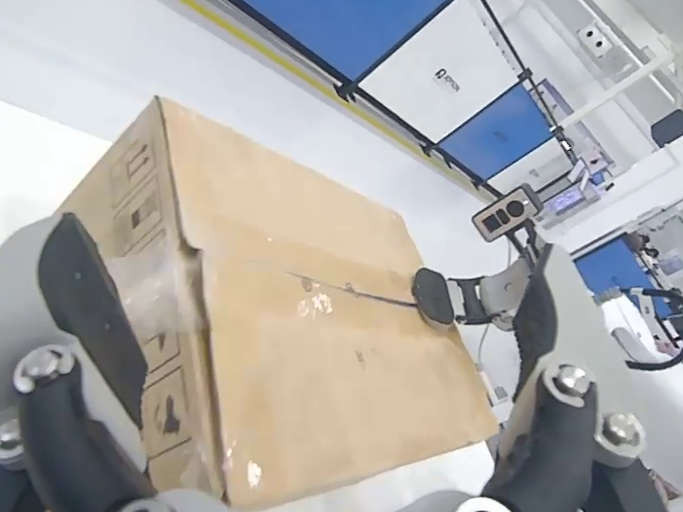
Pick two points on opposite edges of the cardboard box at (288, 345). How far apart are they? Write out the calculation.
True span ≈ 24.0 cm
Opposite edges: (215, 123), (335, 486)
Apparent span = √((335 − 215)² + (486 − 123)²) = 382 px
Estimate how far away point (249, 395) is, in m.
0.226
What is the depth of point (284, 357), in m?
0.258
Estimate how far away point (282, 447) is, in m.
0.225
